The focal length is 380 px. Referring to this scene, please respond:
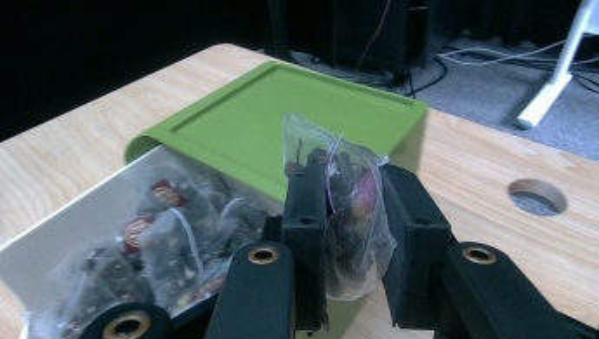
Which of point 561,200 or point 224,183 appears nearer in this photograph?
point 224,183

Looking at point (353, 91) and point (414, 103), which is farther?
point (353, 91)

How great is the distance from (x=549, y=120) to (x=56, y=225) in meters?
1.66

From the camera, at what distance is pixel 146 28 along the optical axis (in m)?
1.17

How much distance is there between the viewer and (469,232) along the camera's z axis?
1.037ft

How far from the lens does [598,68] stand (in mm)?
1676

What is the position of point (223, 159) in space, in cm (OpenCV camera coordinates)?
(-4.2, -0.6, 21.2)

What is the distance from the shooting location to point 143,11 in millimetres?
1142

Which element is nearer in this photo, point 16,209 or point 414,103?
point 414,103

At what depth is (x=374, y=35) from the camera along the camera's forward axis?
1.49 m

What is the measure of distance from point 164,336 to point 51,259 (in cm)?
20.3

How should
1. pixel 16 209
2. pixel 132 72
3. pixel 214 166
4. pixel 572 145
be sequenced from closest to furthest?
pixel 214 166
pixel 16 209
pixel 132 72
pixel 572 145

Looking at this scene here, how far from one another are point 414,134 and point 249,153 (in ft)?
0.33

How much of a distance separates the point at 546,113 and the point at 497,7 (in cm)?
73.1

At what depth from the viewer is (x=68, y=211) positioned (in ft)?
0.71

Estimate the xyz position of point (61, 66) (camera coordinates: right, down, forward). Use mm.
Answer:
(-604, -260, 981)

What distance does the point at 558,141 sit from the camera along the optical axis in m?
1.33

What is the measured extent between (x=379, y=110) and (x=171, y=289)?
0.16 metres

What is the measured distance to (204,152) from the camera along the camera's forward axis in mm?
218

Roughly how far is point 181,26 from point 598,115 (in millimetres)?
1587

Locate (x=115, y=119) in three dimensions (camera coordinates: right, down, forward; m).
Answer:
(-0.246, -0.067, 0.514)

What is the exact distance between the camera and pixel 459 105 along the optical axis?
1.58m

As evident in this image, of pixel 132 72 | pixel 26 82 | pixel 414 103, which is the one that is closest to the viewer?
pixel 414 103
